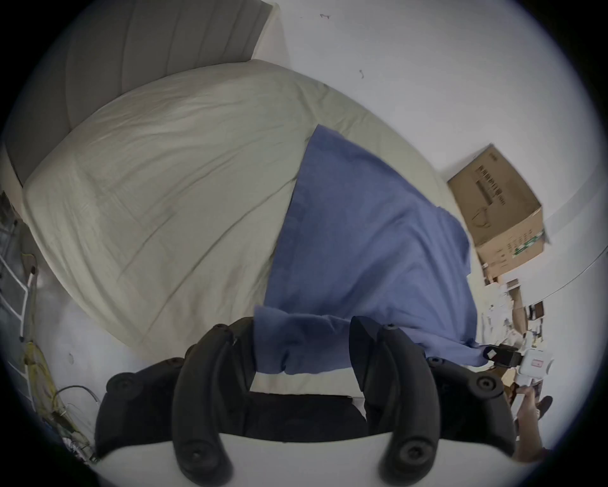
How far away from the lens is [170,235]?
0.452 ft

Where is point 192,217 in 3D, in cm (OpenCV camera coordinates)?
(-11.0, -2.6, 15.5)

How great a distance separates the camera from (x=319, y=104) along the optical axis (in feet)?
1.478

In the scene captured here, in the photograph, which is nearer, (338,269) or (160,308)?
(160,308)

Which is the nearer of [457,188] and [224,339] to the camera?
[224,339]

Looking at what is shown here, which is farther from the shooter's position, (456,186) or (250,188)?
(456,186)

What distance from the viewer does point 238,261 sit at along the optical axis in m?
0.158

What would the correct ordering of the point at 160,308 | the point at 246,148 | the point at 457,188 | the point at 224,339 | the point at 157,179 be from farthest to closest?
the point at 457,188 > the point at 246,148 > the point at 157,179 > the point at 160,308 > the point at 224,339

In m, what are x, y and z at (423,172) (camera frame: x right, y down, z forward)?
(0.523, -0.314, 0.639)

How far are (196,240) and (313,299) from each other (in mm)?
118

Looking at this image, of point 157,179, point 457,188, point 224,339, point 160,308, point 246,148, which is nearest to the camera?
point 224,339

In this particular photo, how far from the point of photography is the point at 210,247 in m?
0.152

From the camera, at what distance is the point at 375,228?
0.702 feet

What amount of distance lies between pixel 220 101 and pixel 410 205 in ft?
1.395

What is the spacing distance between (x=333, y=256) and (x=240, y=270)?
0.090 meters

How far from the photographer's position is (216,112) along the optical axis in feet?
0.801

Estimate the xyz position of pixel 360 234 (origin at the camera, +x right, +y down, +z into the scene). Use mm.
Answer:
(65, -11, 199)

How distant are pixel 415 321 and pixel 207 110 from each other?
0.466m

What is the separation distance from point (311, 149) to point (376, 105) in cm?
87.0

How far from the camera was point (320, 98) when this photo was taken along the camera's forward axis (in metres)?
0.500

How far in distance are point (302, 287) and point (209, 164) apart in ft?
0.605

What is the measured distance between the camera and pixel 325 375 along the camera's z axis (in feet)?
0.398

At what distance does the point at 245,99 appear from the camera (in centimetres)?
30.4
